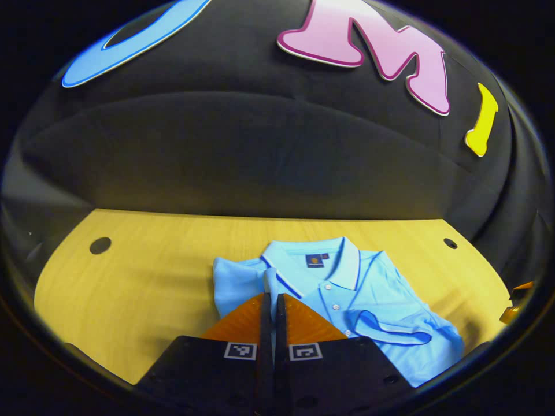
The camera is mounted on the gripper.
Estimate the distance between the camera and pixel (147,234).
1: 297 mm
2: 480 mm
1
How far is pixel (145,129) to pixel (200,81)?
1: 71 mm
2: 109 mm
2
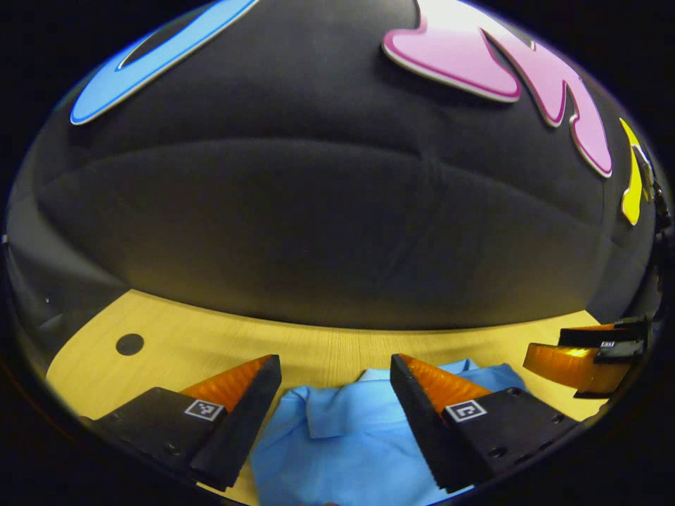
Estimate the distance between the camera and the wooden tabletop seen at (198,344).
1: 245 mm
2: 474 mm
1
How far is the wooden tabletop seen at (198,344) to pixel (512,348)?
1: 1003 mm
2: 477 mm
2
